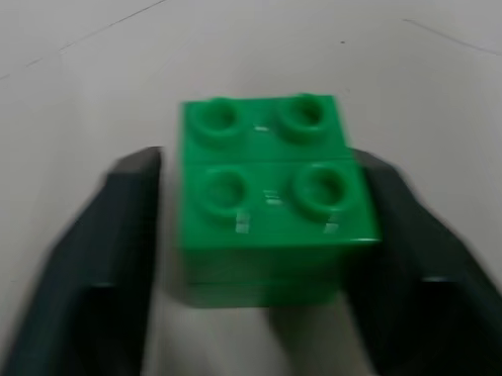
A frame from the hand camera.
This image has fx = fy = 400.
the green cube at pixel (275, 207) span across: 33 mm
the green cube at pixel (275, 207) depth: 69 mm
